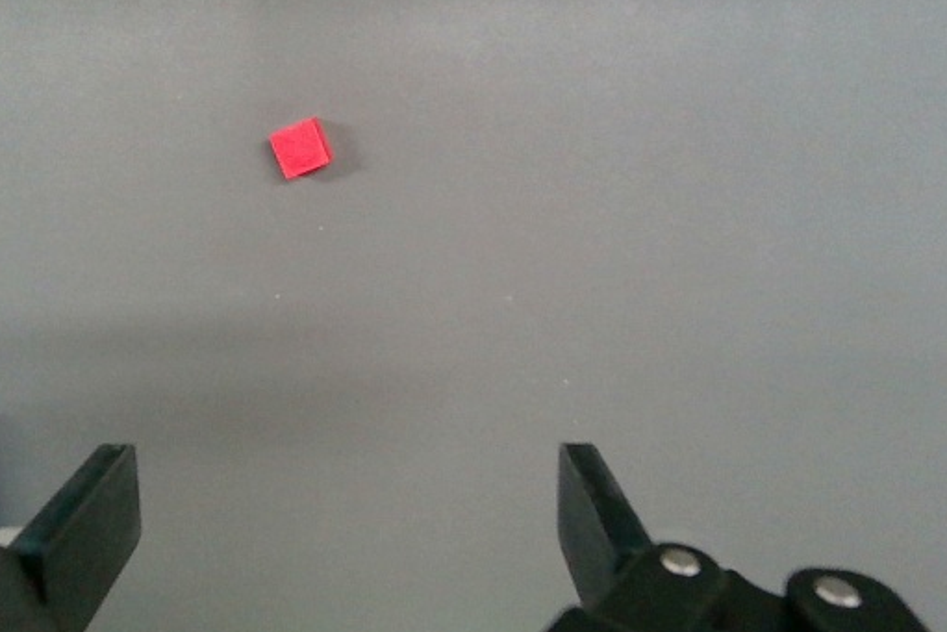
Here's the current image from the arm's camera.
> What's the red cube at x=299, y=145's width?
Approximately 41 mm
